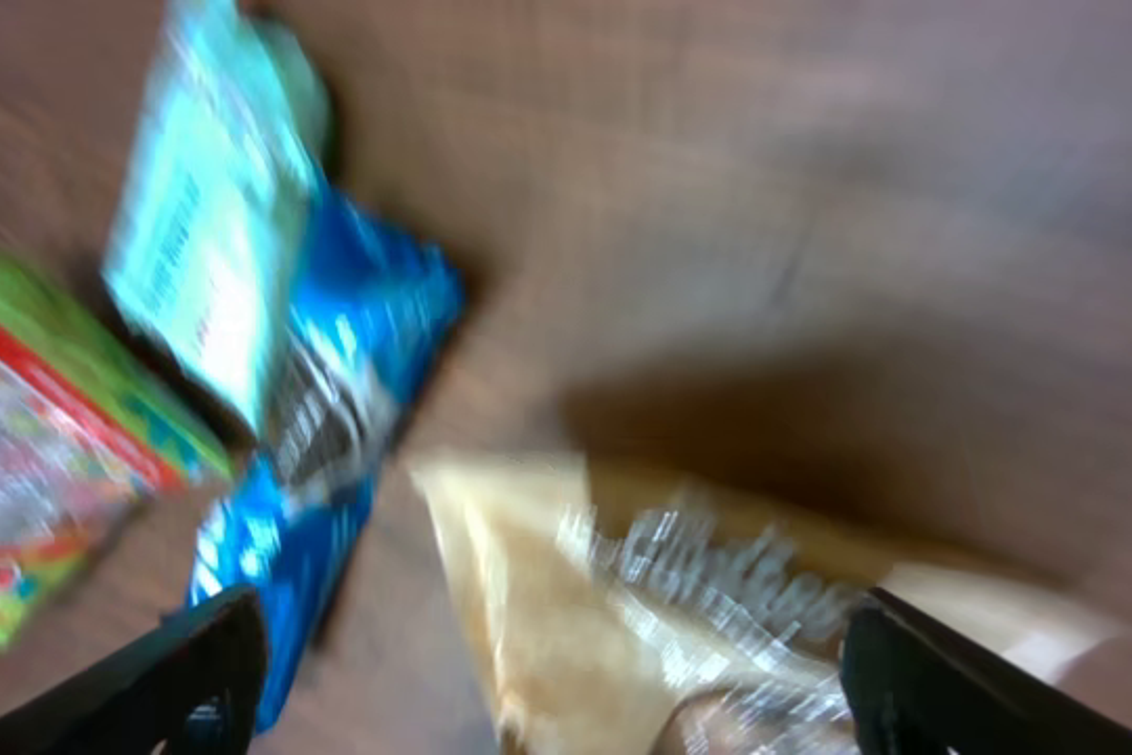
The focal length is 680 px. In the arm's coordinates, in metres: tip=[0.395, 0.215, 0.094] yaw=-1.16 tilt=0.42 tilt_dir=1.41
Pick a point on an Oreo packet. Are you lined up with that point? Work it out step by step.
Oreo packet: pixel (374, 311)
Going straight down, the gripper lands at: (684, 425)
Gap right in the picture ≈ -0.075 m
Gap up in the picture ≈ 0.033 m
Picture right, in the arm's axes = (cos(yaw), sin(yaw)) = (cos(-1.16), sin(-1.16)) = (0.399, -0.917)
Picture up, in the arm's axes = (-sin(yaw), cos(yaw)) = (0.917, 0.399)
Move = gap right * picture right + gap up * picture up = -0.075 * (0.399, -0.917) + 0.033 * (0.917, 0.399) = (0.000, 0.082) m
New position = tip + move = (0.395, 0.215) + (0.000, 0.082) = (0.395, 0.297) m
Length of the move = sqrt(0.000^2 + 0.082^2) = 0.082 m
Lined up (within 0.02 m)? 0.082 >= 0.02, so no
